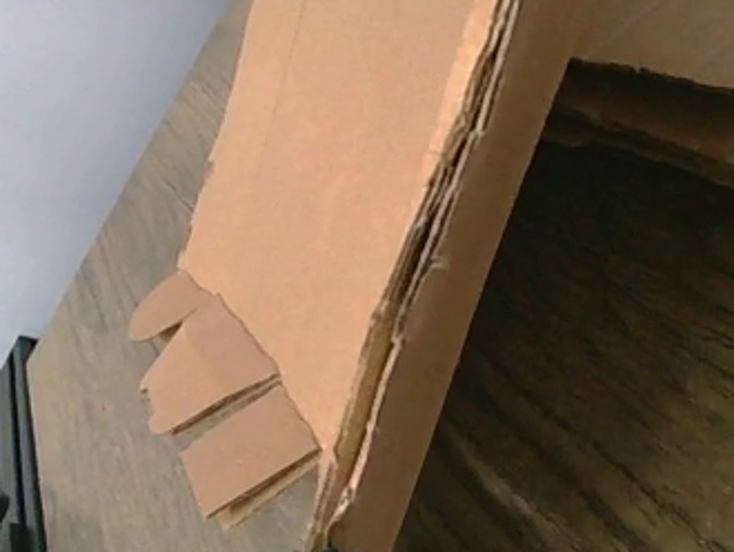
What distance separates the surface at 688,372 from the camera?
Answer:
18.8 centimeters
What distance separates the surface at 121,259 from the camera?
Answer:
51.9 centimeters
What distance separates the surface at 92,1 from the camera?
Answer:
56.3 centimeters
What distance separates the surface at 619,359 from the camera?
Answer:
20.3 centimeters
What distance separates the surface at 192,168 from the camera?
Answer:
47.9 centimeters
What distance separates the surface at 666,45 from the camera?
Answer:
19.2 centimeters
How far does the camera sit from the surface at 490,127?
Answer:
11.3 centimeters
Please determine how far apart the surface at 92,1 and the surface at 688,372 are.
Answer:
49.4 centimeters
